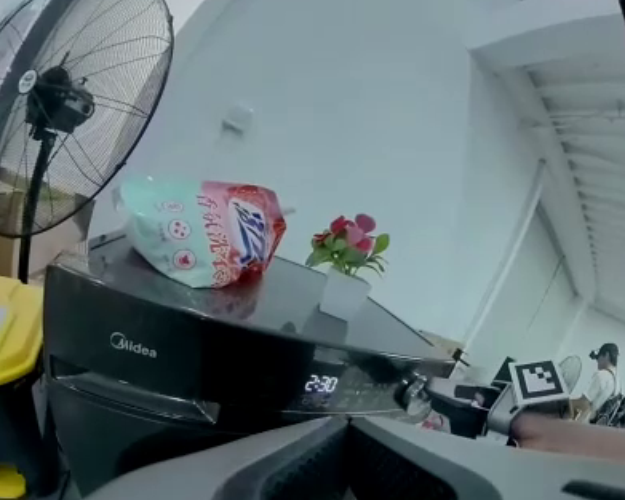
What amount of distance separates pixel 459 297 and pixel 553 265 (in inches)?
90.80

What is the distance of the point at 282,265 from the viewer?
596 millimetres

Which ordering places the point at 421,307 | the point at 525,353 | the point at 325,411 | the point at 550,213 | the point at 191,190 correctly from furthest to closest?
the point at 525,353 > the point at 550,213 > the point at 421,307 > the point at 191,190 > the point at 325,411

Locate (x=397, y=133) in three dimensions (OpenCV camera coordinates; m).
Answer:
(0.383, -0.566, 1.084)

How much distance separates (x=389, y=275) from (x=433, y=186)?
54.5 cm

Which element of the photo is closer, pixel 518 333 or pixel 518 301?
pixel 518 301

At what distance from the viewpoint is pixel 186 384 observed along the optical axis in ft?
0.671

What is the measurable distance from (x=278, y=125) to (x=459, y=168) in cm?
101.1

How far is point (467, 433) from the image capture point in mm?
216

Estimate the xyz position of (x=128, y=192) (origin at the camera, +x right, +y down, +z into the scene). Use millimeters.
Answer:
(-188, -65, 225)

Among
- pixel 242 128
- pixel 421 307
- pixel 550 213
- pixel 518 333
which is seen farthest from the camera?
pixel 518 333

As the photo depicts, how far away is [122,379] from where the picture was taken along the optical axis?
18.5 cm

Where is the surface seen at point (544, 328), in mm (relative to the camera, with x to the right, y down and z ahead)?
(3659, 1073, 2670)

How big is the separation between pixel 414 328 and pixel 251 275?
132.3 centimetres

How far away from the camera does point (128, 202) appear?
22.0 cm

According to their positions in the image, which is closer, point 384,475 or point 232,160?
point 384,475

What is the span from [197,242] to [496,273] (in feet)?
6.825

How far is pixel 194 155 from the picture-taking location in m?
0.856

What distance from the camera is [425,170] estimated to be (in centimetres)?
117.8

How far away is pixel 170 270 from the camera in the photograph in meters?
0.243

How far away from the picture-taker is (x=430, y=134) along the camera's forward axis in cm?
114.1

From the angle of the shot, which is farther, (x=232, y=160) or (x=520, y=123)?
(x=520, y=123)

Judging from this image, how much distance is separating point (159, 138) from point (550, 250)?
3.718 m
